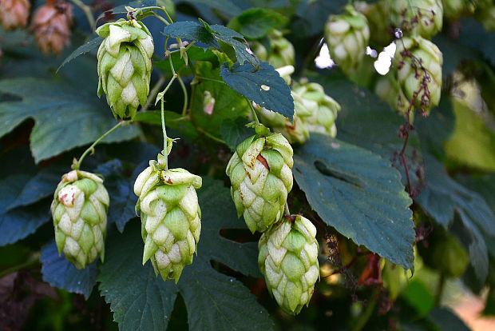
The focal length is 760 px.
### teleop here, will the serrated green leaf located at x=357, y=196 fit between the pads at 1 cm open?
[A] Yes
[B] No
[B] No

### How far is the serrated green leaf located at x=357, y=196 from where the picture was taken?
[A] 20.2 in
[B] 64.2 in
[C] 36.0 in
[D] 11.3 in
[D] 11.3 in

